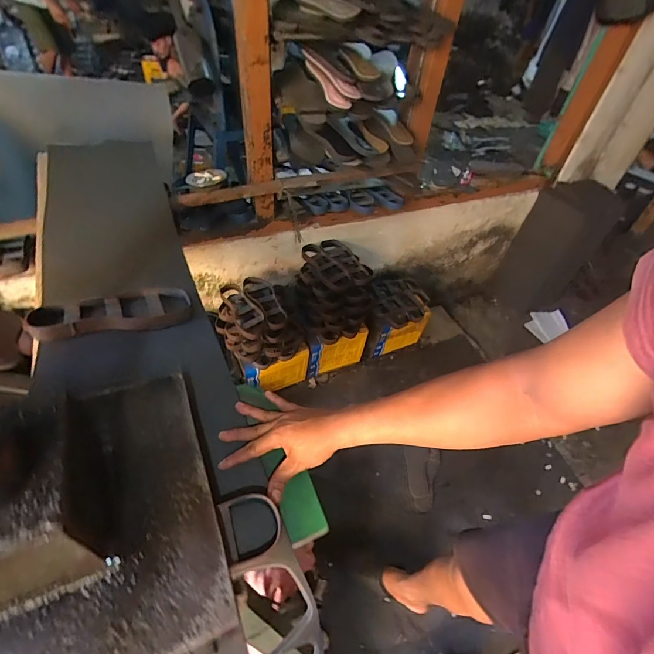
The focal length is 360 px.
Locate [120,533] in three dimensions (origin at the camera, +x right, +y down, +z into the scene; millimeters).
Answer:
(-208, 208, 365)

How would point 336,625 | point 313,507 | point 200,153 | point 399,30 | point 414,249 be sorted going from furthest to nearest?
1. point 200,153
2. point 414,249
3. point 336,625
4. point 399,30
5. point 313,507

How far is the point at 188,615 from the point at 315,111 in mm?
999

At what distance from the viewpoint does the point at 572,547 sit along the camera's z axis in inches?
12.04

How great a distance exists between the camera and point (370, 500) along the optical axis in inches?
49.49

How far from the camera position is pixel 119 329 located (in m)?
0.625

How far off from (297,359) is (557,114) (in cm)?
156.3

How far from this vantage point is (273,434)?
1.562ft

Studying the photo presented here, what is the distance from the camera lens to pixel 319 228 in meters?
1.260

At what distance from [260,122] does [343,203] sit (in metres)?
0.414

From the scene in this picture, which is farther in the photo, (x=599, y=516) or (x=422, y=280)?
(x=422, y=280)

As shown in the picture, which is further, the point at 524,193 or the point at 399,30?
the point at 524,193

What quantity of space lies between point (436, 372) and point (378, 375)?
0.273 meters

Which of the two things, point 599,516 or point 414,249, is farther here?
point 414,249

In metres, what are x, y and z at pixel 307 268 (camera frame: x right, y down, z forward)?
(-0.069, -0.206, 1.276)

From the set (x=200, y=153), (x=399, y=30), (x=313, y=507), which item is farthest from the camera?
(x=200, y=153)

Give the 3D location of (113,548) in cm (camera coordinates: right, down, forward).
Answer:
(-20.9, 21.7, 35.5)

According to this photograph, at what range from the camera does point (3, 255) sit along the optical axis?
0.902m

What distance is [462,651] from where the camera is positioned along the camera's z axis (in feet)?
3.189

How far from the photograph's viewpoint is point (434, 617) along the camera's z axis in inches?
39.83

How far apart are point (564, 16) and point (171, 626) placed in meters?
2.427

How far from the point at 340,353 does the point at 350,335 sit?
0.105m

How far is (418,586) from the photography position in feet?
3.114
